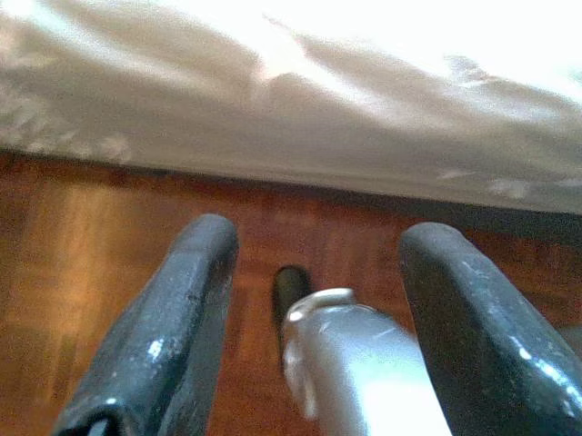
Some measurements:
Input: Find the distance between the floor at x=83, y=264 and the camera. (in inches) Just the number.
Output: 25.8
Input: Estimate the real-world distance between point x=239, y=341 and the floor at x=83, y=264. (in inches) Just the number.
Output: 12.3
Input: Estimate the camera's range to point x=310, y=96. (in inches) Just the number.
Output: 10.0
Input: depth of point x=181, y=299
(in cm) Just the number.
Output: 6.3
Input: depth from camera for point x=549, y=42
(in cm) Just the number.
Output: 23.0
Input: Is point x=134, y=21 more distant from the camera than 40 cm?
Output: no
